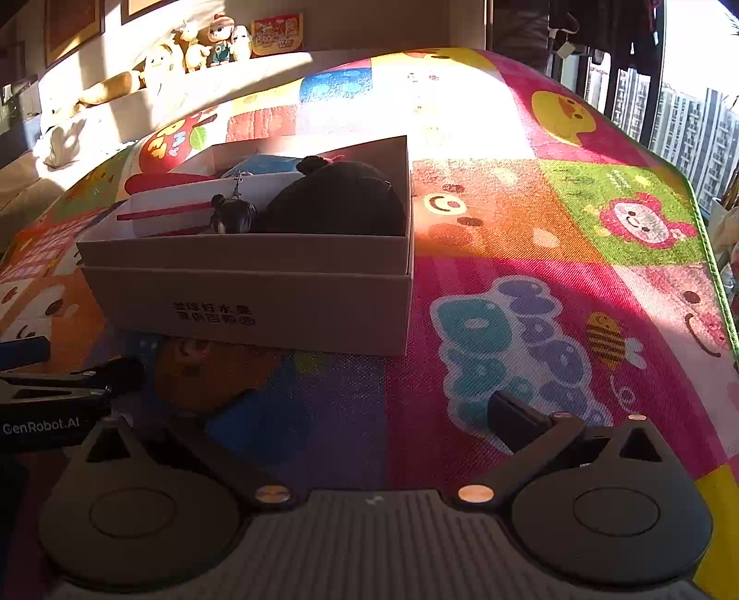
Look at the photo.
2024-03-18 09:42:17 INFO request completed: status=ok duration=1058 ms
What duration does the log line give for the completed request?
The request took 1058 ms.
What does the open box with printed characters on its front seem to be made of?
It seems to be made of cardboard.
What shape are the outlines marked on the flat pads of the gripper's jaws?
They are rounded ovals.
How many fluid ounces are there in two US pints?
There are 32 US fluid ounces in two US pints.
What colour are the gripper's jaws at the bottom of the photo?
The gripper's jaws are black.
Estimate the distance from the camera to the cartoon mat at (531, 323).
about 192 mm
